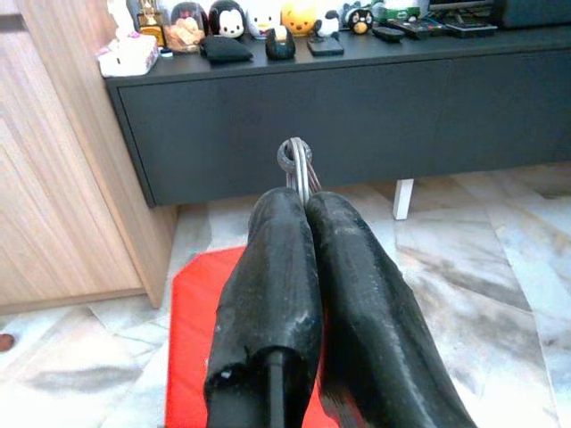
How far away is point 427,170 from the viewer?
1.028m

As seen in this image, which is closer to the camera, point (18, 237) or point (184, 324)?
point (184, 324)

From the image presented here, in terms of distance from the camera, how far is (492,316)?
909 mm

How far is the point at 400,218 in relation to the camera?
1.245m

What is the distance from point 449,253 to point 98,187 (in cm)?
98.0

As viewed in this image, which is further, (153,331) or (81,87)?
(153,331)

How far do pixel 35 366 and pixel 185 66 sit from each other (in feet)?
2.663

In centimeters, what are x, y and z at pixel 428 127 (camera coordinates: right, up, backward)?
(38.2, 21.7, -94.8)

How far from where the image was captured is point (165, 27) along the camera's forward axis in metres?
0.937

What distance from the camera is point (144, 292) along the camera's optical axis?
3.292 ft

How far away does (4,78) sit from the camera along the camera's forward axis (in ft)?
1.948

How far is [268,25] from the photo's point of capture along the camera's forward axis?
3.368ft

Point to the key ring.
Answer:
(295, 169)

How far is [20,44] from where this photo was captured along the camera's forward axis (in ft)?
1.858

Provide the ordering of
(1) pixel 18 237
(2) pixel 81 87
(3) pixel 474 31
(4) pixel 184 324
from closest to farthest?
(4) pixel 184 324, (2) pixel 81 87, (1) pixel 18 237, (3) pixel 474 31

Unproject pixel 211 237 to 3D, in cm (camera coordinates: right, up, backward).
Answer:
(-25.3, -9.6, -123.0)

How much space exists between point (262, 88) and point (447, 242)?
751 millimetres
